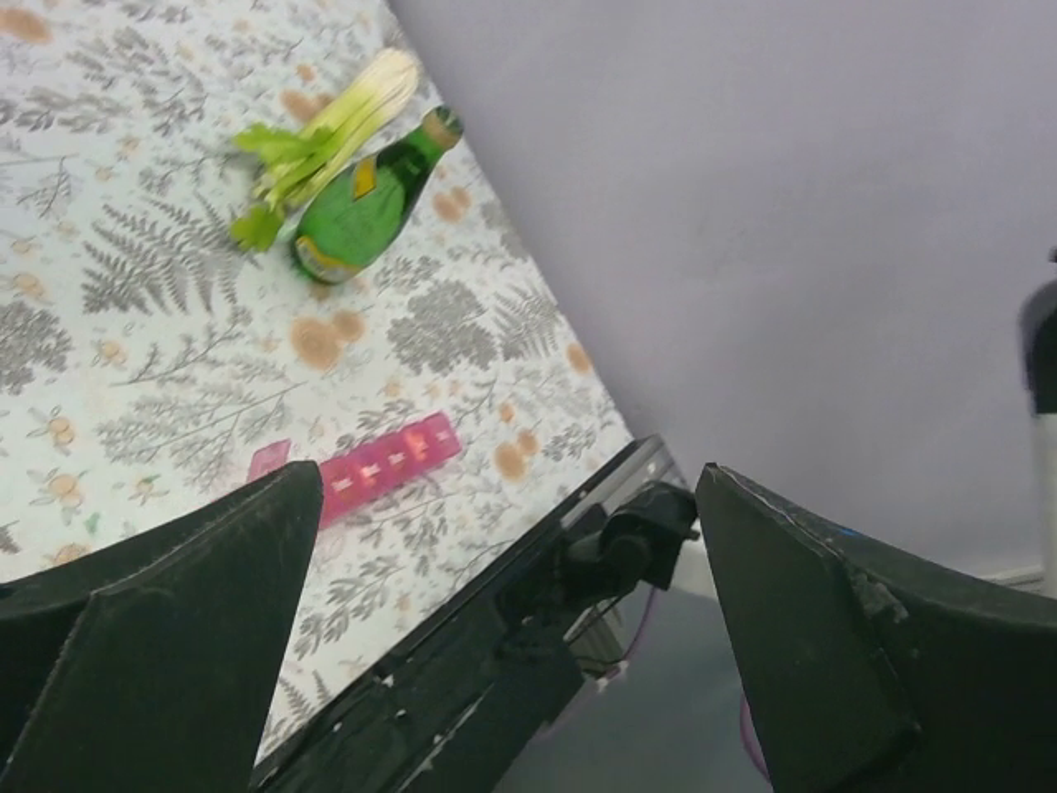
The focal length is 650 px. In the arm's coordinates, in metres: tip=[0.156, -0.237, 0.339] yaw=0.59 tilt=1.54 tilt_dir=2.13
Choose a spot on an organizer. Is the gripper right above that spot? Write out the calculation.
Organizer: pixel (372, 474)
Going straight down, the gripper lands at: (78, 697)
Gap right in the image ≈ 0.131 m
Gap up in the image ≈ 0.174 m
Image right, in the arm's axes = (cos(yaw), sin(yaw)) = (cos(0.59), sin(0.59)) = (0.831, 0.556)
Image up, in the arm's axes = (-sin(yaw), cos(yaw)) = (-0.556, 0.831)
Move = gap right × image right + gap up × image up = 0.131 × (0.831, 0.556) + 0.174 × (-0.556, 0.831) = (0.012, 0.217) m
New position = tip + move = (0.156, -0.237) + (0.012, 0.217) = (0.168, -0.020) m
Length of the move = √(0.012² + 0.217²) = 0.217 m
Lined up (within 0.02 m)? 0.217 ≥ 0.02, so no
